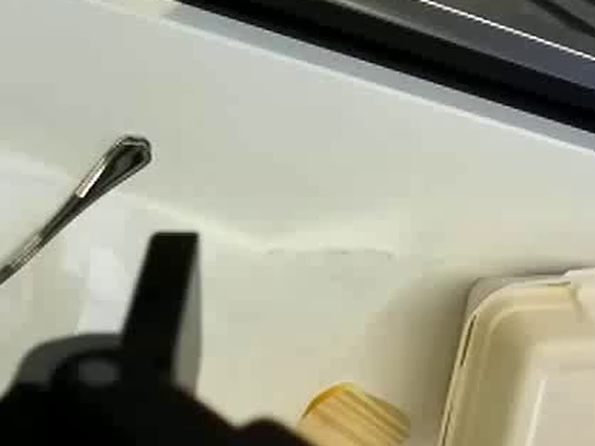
Could you estimate how far pixel (365, 47) is from the camera, in cm? Return JSON.
Answer: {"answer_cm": 62.4}
Say whether pixel (578, 135) sits closer to the lens than pixel (13, 122) does. Return JSON.
Answer: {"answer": false}
Tell me if pixel (15, 150) is nearer to the camera than 30 centimeters. Return JSON.
Answer: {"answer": false}
Find the distance between pixel (281, 143) and the camera. Give it in cm. Return JSON.
Answer: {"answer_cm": 55.2}
Let me know the depth of pixel (385, 92). Give it in cm. Return JSON.
Answer: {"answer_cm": 55.3}
depth of pixel (351, 302)
Give it in cm. Return JSON.
Answer: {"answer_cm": 61.1}
